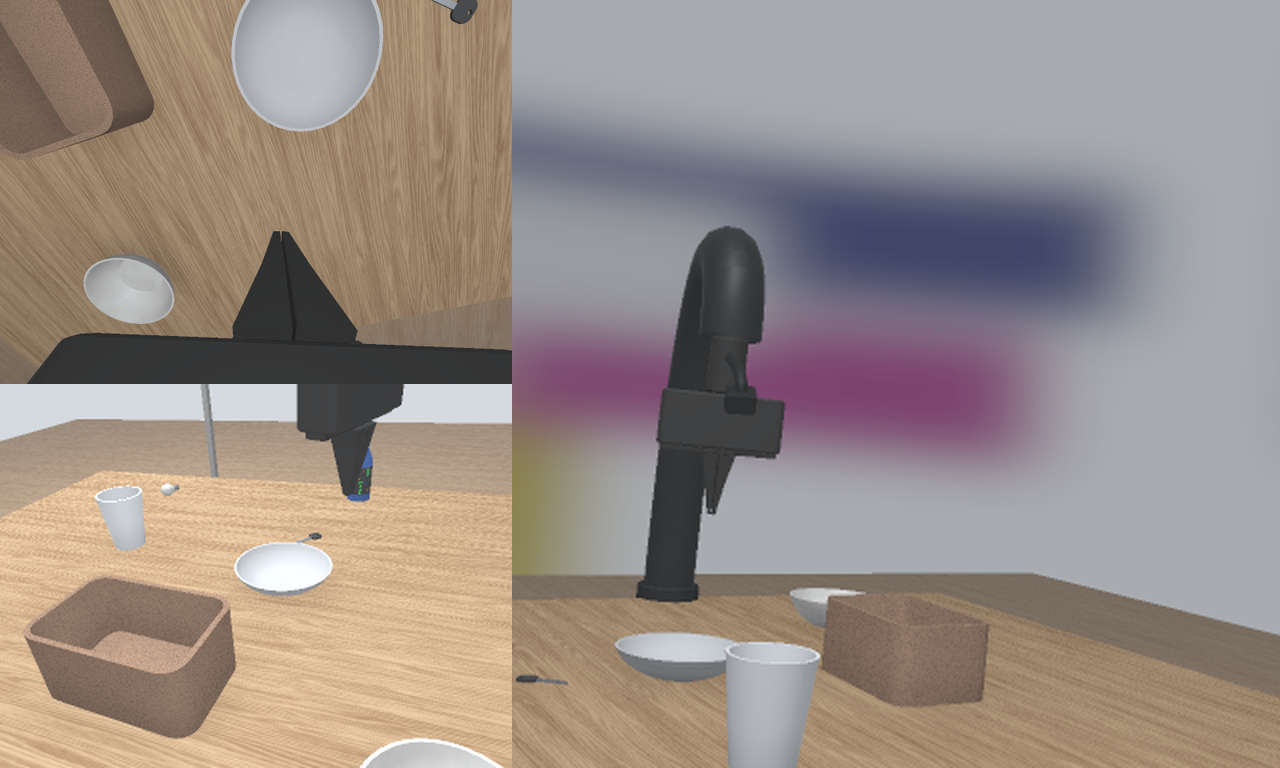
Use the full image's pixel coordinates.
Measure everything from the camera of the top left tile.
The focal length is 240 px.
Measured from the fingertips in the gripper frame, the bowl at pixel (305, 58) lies 0.029 m to the right, 0.105 m up and 0.158 m forward.
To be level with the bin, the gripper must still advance 0.154 m.
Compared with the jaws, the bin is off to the left.
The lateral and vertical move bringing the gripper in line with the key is 0.169 m to the right and 0.145 m up.
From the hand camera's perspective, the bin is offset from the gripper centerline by 0.086 m up.
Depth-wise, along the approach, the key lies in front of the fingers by 0.161 m.
